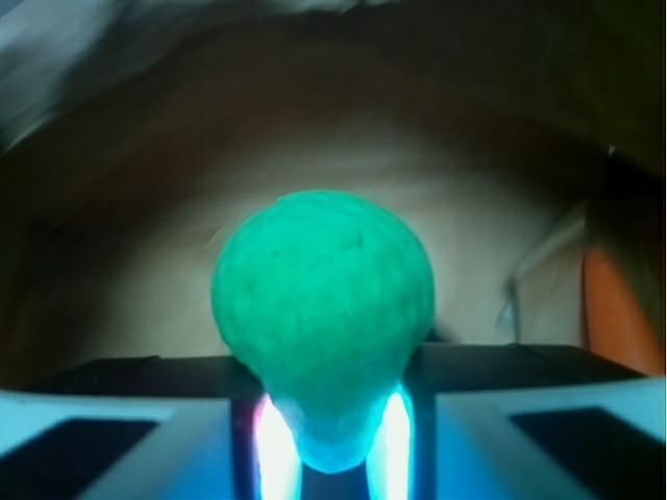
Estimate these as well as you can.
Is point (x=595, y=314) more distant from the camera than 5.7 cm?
yes
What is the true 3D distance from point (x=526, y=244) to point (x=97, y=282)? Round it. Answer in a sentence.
I'd say 18 cm.
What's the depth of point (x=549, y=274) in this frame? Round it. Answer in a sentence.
It's about 13 cm away.
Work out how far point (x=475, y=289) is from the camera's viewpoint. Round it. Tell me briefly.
13 cm, roughly.
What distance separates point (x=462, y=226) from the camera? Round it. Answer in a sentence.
I'd say 14 cm.
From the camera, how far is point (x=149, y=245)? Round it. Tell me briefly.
Roughly 15 cm from the viewpoint.
